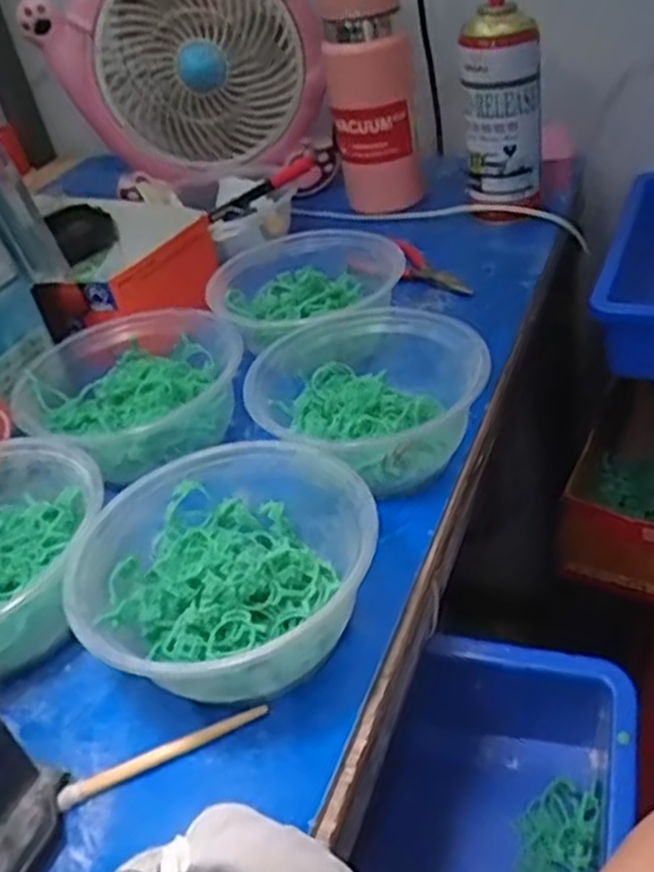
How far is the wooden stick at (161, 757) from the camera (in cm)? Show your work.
Edge pixels: (57, 803), (265, 705)
True size ≈ 9.8 cm
Apparent size = √((265 - 57)² + (803 - 705)²) = 230 px
Focal length ≈ 820 px
Distance = focal length · true size / apparent size = 820 · 9.8 / 230 = 34.9 cm
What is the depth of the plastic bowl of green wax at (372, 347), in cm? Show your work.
Edge pixels: (242, 385), (486, 385)
True size ≈ 14.3 cm
Apparent size = 486 - 242 = 244 px
Distance = focal length · true size / apparent size = 820 · 14.3 / 244 = 48.1 cm
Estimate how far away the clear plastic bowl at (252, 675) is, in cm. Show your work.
Edge pixels: (64, 572), (367, 571)
True size ≈ 14.3 cm
Apparent size = √((367 - 64)² + (572 - 571)²) = 303 px
Distance = focal length · true size / apparent size = 820 · 14.3 / 303 = 38.7 cm
